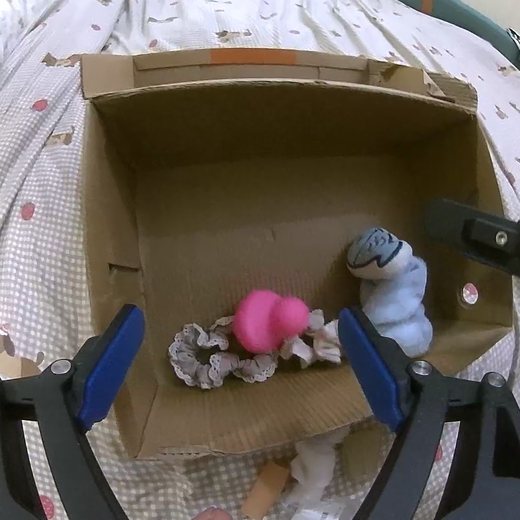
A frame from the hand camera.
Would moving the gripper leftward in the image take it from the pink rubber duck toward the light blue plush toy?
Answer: no
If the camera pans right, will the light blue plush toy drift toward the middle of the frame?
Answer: yes
